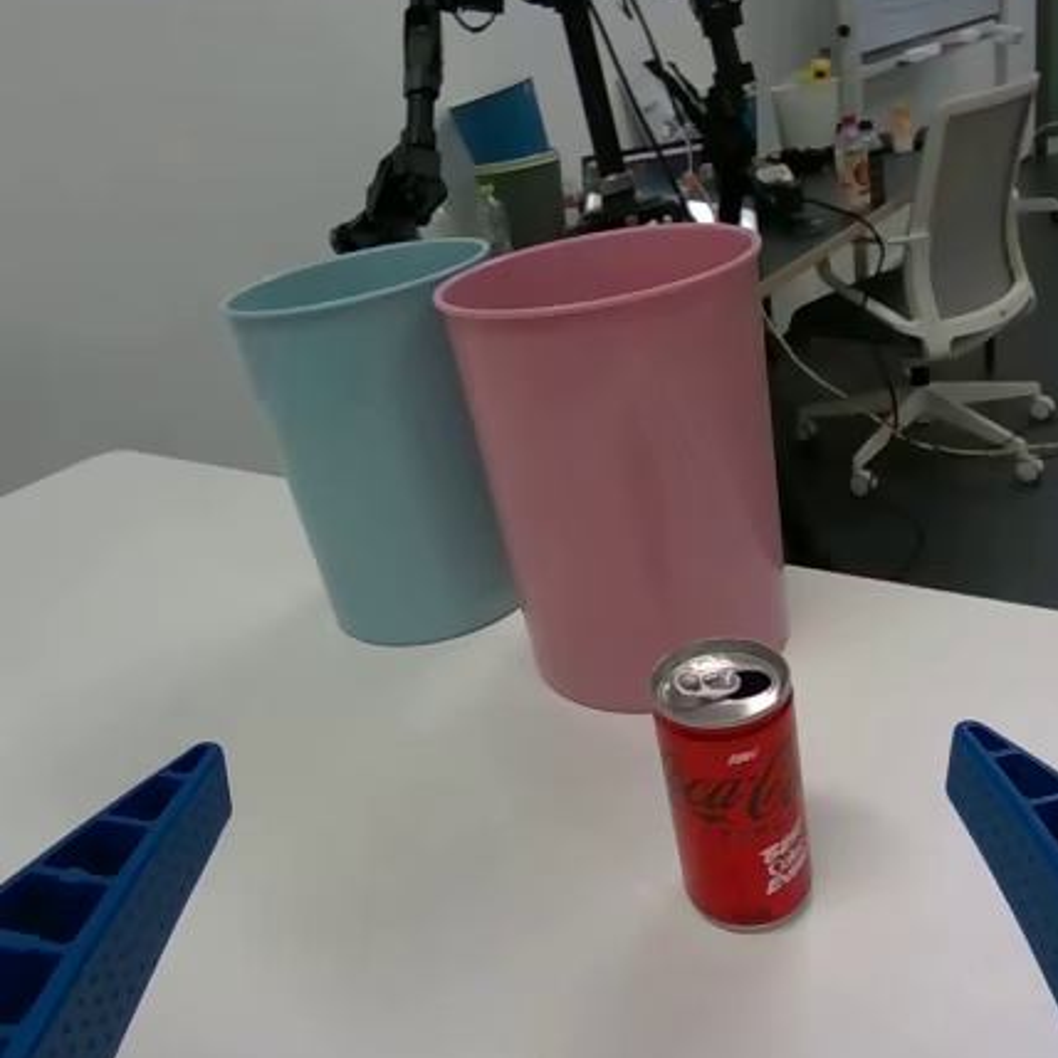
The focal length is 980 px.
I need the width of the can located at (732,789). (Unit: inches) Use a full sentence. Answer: A gripper closing on the can located at (732,789) needs an opening of about 1.9 in.
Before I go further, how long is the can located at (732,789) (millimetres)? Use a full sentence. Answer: Judging from the image, the can located at (732,789) is about 113 mm long.
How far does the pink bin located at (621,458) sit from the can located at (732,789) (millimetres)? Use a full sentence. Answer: Taking depth into account, the can located at (732,789) and the pink bin located at (621,458) are 162 mm apart.
